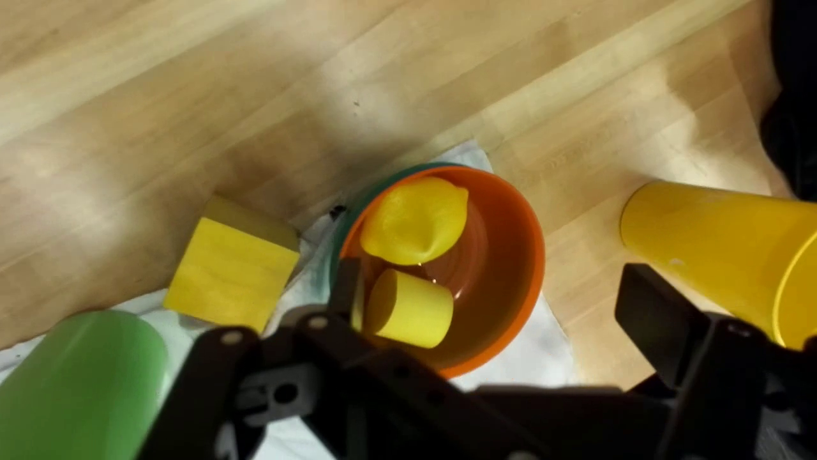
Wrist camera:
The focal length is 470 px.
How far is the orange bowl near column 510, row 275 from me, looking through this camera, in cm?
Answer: Somewhere near 29.7 centimeters.
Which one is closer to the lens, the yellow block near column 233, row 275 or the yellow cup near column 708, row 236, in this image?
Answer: It's the yellow block.
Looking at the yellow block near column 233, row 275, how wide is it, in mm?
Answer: About 50 millimeters, judging by the image.
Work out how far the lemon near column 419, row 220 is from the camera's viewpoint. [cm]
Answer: I'd say 24.4 centimeters.
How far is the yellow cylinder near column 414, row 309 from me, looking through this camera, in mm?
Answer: Around 260 millimeters.
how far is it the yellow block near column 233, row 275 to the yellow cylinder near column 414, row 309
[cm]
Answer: Around 9.7 centimeters, point to point.
